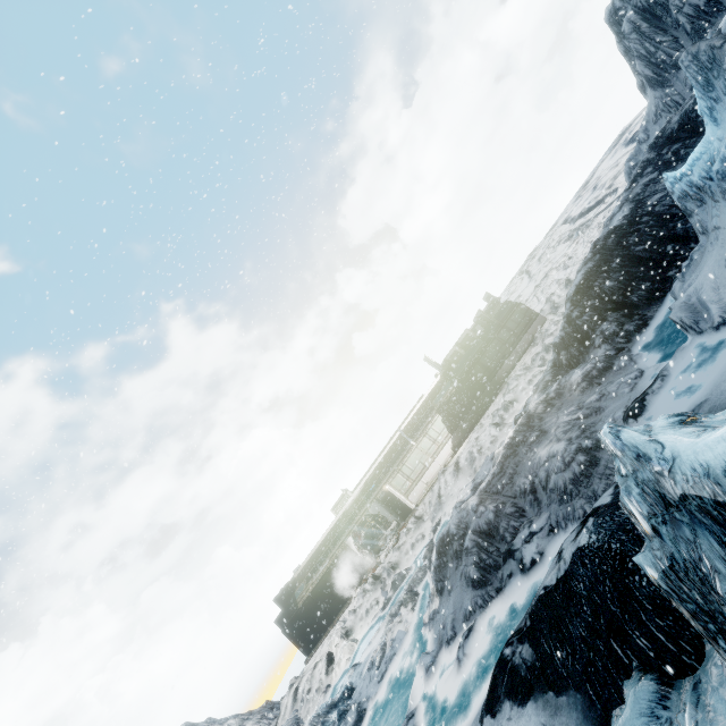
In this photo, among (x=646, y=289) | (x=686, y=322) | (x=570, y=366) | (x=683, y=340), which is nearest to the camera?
(x=686, y=322)

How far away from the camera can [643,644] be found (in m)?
4.94

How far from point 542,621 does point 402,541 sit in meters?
19.7

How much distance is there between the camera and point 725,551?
2.19 m

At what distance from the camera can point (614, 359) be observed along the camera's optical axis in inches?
527

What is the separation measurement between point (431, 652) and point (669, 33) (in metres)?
36.3

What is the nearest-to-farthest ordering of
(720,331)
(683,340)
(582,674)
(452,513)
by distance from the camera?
(582,674) → (720,331) → (683,340) → (452,513)

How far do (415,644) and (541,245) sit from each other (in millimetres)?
55415

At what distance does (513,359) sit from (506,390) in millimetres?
3743

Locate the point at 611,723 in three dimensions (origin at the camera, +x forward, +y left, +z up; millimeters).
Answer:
(4547, -3119, -4511)

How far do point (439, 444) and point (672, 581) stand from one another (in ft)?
88.4

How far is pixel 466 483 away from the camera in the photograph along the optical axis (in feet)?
74.3

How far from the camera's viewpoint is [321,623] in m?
28.2

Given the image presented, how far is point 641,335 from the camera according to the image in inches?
530

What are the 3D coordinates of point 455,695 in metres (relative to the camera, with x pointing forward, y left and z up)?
(9.56, -2.44, -8.77)

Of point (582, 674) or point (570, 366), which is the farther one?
point (570, 366)

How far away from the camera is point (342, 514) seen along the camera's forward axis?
1258 inches

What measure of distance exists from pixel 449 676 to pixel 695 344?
1146 centimetres

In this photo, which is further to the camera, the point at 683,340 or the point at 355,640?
the point at 355,640

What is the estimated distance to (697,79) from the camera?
365 inches

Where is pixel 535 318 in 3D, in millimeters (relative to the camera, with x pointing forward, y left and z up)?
(28969, -13805, 3576)

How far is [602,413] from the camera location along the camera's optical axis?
37.6ft

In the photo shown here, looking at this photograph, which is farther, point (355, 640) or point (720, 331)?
point (355, 640)
